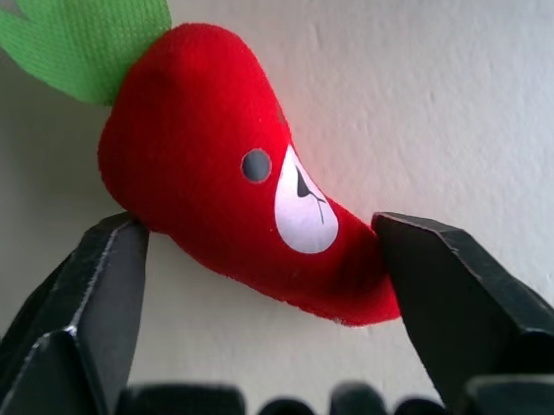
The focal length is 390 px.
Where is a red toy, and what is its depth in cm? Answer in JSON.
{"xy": [197, 158], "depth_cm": 8.1}
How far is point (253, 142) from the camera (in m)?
0.084
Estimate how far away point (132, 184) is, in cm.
8.5
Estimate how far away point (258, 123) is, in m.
0.085
